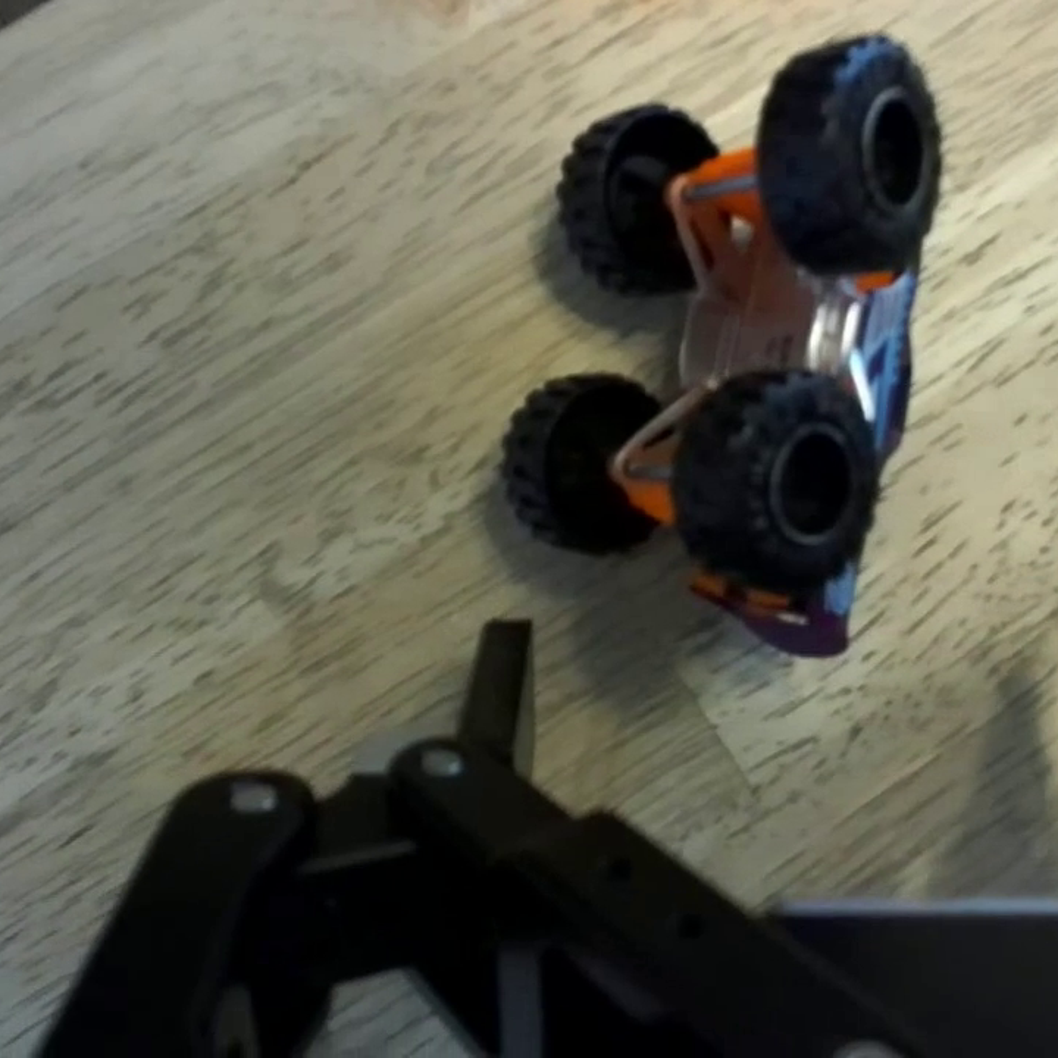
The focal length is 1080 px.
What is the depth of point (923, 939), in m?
0.093
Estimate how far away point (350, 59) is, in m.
0.172
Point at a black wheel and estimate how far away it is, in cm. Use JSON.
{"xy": [647, 144], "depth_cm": 16.0}
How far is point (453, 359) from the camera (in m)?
0.173
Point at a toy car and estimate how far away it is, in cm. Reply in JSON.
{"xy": [783, 225], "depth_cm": 12.8}
